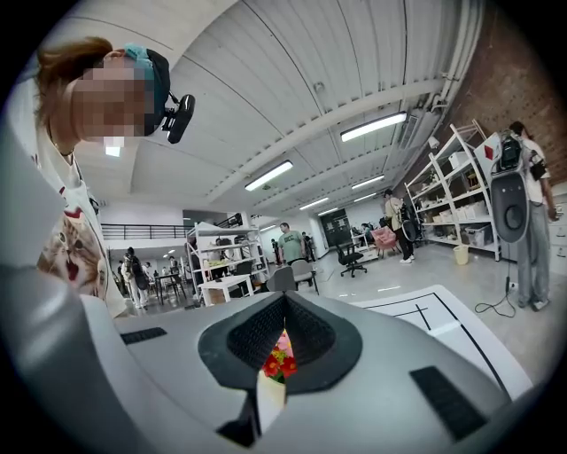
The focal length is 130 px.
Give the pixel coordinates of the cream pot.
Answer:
[271,392]

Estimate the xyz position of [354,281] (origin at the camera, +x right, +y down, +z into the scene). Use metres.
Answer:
(1.488, 1.211, 2.568)

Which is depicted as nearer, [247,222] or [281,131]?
[281,131]

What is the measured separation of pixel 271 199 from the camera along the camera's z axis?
4.687 m

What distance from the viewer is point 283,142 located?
217.1 cm

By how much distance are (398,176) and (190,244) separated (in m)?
7.481

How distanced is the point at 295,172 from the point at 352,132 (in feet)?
6.202

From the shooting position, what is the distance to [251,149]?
89.21 inches

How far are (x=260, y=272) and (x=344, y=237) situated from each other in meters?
3.510

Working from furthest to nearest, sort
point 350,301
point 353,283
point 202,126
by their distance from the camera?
point 353,283 → point 350,301 → point 202,126

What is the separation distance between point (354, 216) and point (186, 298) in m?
6.436

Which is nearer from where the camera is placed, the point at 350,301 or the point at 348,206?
the point at 350,301

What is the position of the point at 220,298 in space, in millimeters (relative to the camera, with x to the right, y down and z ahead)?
(-1468, 1637, 2600)

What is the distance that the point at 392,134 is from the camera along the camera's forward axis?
2.355m

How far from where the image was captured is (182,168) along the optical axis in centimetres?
211.1

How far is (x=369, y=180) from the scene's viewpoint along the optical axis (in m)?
4.158

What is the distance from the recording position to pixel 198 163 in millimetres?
2164

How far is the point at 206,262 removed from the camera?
2514 mm
